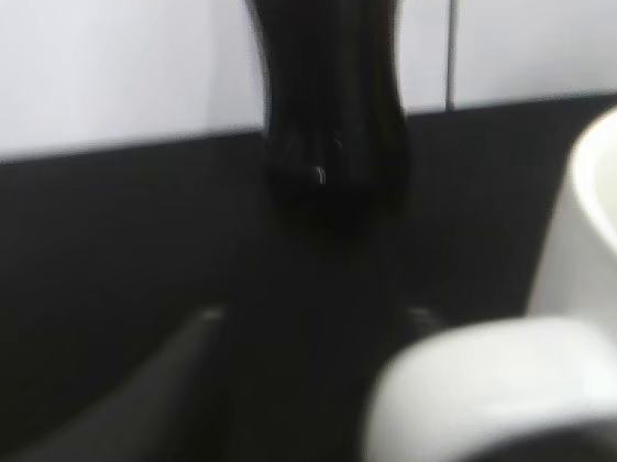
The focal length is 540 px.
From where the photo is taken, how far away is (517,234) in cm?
19.6

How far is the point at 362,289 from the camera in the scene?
0.176 m

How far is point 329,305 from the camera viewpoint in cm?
17.2

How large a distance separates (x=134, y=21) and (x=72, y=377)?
0.181 metres

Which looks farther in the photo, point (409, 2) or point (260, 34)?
point (409, 2)

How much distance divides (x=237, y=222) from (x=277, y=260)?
0.101ft

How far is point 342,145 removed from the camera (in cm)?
18.8

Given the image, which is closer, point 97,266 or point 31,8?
point 97,266

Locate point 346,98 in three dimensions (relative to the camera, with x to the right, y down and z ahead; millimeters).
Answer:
(13, -44, 179)

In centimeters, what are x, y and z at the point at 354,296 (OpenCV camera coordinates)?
(1.5, 2.1, 17.4)

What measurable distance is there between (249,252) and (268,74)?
0.209ft

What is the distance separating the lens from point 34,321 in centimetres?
17.7

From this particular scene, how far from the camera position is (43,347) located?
167 mm

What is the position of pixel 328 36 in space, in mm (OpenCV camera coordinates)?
(6, -60, 166)

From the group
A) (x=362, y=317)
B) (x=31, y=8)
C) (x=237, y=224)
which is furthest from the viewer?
(x=31, y=8)

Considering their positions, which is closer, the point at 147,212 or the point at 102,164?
the point at 147,212

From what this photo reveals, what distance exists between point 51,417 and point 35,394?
0.011m

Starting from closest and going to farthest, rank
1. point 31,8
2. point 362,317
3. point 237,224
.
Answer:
1. point 362,317
2. point 237,224
3. point 31,8

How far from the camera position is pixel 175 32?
0.267 m

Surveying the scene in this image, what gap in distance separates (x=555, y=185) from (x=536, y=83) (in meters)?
0.099

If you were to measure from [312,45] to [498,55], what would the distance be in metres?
0.158

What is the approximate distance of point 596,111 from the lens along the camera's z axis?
0.905 ft

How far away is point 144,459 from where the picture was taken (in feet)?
0.216
